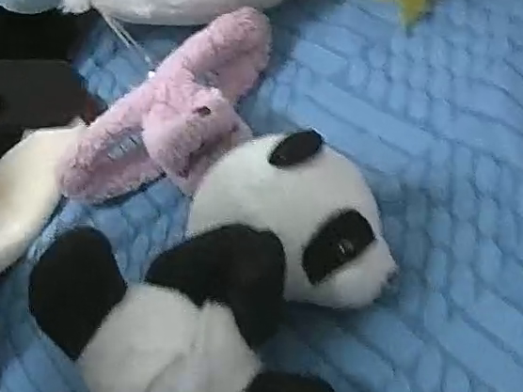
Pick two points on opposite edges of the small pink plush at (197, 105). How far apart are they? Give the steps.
Physical span ≈ 9.9 cm
Edges: (95, 202), (270, 37)
Span in pixels = √((270 - 95)² + (202 - 37)²) = 241 px
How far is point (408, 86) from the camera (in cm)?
25.2
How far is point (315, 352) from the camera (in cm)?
21.4
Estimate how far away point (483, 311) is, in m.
0.20
